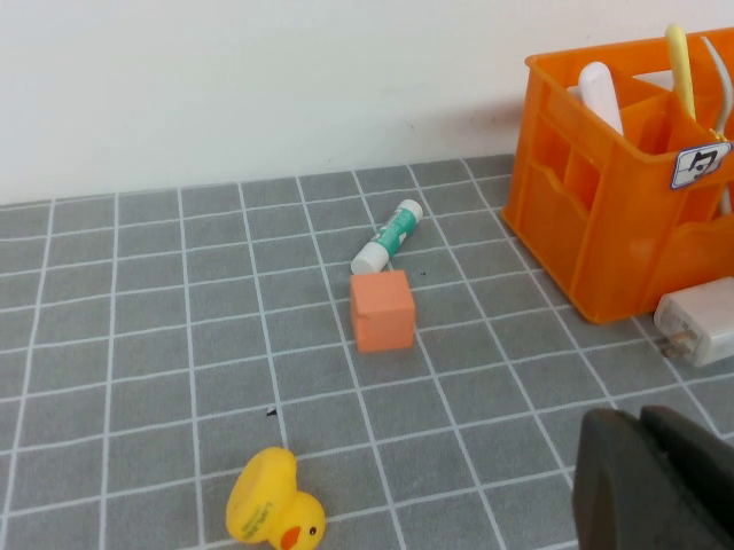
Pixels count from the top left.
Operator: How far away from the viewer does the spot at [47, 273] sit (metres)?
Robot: 0.535 metres.
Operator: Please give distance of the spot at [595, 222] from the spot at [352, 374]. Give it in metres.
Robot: 0.185 metres.
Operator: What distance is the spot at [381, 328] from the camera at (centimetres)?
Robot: 45.6 centimetres.
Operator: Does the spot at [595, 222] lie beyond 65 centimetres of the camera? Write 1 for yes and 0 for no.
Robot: 0
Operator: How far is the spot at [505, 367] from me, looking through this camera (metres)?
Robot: 0.460 metres.
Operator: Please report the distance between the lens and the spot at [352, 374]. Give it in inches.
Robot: 18.0 inches.
